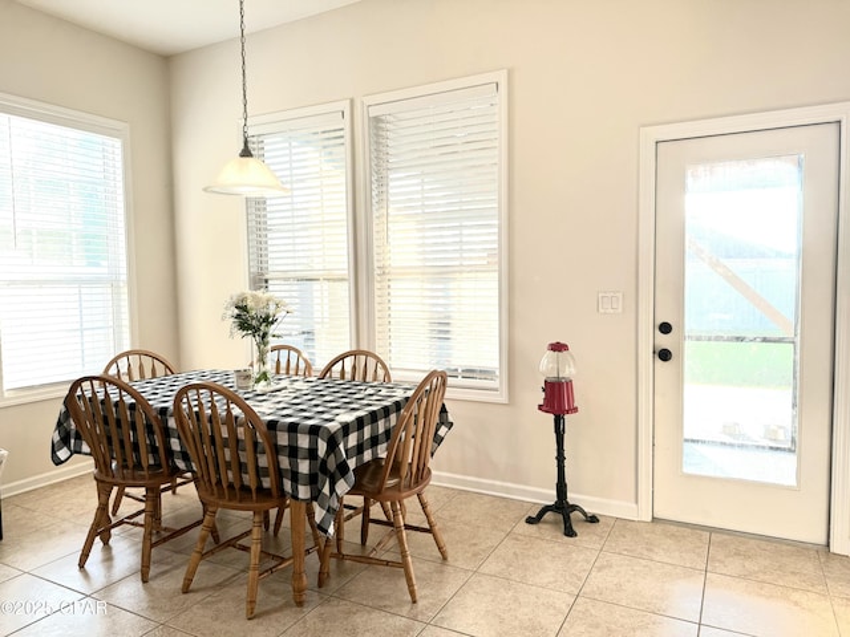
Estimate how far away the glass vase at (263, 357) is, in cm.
294.9
